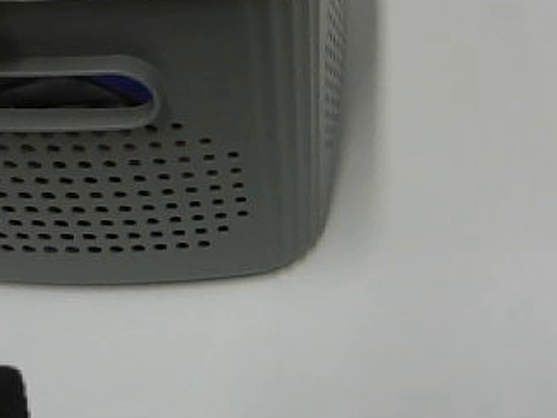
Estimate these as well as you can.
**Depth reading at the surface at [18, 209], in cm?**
38.5 centimeters

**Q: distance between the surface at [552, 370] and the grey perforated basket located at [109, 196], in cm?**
21.7 centimeters

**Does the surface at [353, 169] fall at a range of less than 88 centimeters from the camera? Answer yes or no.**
Yes

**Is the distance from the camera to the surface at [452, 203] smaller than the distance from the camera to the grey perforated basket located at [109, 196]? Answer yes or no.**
No

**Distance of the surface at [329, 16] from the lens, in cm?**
35.8 centimeters

